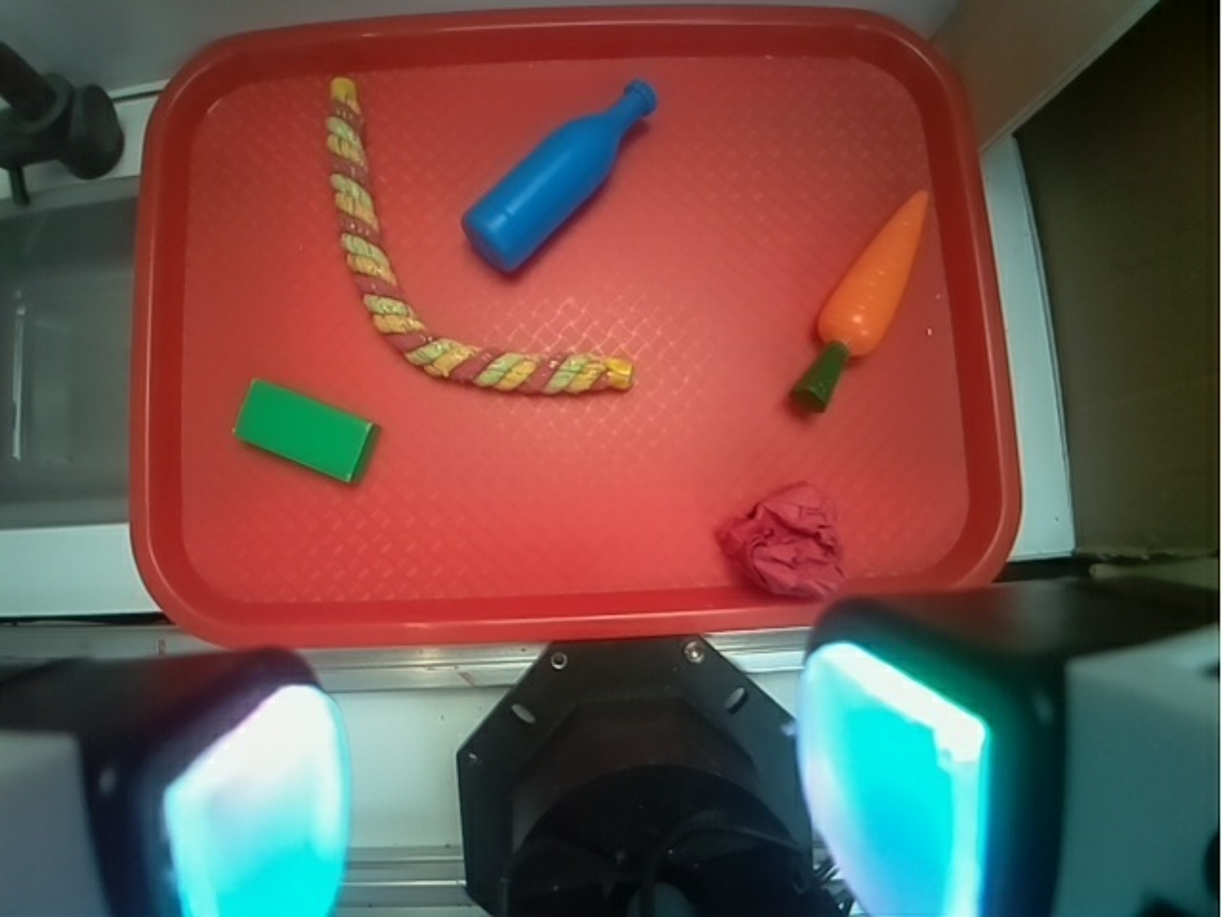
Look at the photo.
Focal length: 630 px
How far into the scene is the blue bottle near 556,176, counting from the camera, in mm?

About 276 millimetres.

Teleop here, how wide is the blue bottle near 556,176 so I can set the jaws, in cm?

I'd estimate 3.3 centimetres.

